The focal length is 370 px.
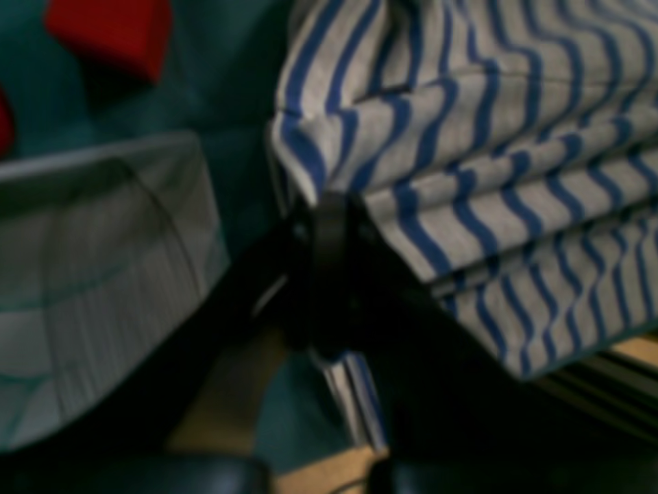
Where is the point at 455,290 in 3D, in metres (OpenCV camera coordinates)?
(0.068, 0.023, 0.199)

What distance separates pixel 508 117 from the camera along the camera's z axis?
186 millimetres

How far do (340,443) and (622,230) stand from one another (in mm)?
202

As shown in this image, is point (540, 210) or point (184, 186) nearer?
point (184, 186)

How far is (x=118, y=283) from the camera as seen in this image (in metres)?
0.159

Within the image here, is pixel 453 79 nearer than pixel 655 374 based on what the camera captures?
Yes

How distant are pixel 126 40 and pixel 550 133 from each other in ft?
0.658

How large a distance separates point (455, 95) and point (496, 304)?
11.2 cm

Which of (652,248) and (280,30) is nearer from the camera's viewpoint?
(280,30)

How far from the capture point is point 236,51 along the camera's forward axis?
0.163m

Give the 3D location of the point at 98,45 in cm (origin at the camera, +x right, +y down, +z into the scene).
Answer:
(-7.9, -6.9, 12.7)

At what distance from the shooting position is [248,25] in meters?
0.163

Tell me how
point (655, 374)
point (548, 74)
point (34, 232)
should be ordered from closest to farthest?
1. point (34, 232)
2. point (548, 74)
3. point (655, 374)

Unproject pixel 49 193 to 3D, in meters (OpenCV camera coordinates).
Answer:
(-0.110, -0.021, 0.146)

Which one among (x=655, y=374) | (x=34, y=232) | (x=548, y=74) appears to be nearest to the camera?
(x=34, y=232)

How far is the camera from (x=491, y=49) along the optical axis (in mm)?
185

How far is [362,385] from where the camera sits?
0.614 feet

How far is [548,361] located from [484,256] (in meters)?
0.082

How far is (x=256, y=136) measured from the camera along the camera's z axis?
0.556ft

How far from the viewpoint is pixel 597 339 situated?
0.222 metres

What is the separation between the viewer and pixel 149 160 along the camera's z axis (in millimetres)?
153

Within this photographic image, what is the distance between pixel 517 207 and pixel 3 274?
0.783ft

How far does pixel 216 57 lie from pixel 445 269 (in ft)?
0.474
